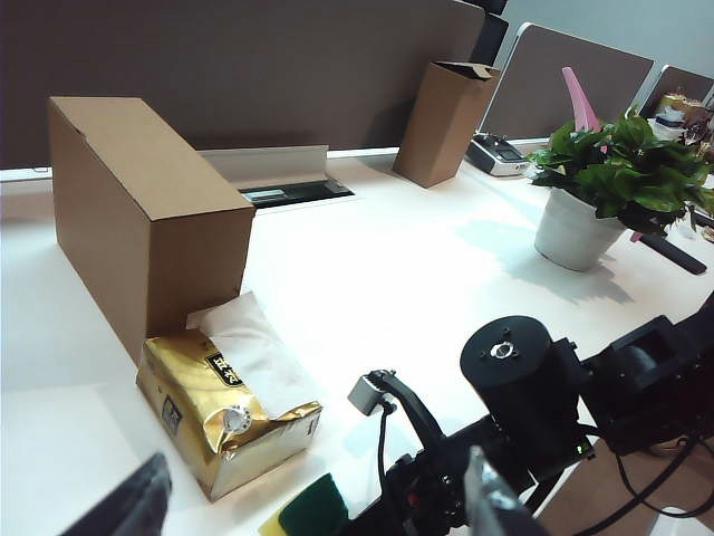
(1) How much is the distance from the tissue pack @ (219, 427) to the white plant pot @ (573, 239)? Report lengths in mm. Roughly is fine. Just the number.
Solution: 749
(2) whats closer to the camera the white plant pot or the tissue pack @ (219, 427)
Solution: tissue pack
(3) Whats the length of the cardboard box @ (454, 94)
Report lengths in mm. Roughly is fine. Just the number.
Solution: 253
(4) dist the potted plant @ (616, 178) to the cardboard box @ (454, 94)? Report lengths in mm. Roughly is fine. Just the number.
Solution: 353
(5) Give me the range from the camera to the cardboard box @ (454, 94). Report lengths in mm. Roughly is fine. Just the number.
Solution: 999
